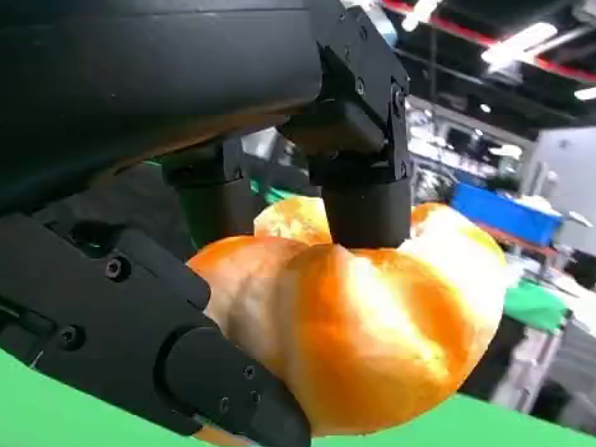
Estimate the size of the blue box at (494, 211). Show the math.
Actual span ≈ 23.5 cm
Endpoints: (453, 197), (554, 233)
Apparent span = sqrt((554 - 453)^2 + (233 - 197)^2) = 107 px
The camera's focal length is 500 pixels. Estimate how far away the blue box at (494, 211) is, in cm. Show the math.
Depth = focal length * actual span / apparent span = 500 * 23.5 / 107 = 109.8 cm
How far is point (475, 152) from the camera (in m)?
5.757
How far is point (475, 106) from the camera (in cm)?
594.2
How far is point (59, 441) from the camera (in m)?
0.303
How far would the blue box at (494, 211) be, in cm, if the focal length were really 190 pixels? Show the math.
Depth = focal length * actual span / apparent span = 190 * 23.5 / 107 = 41.7 cm
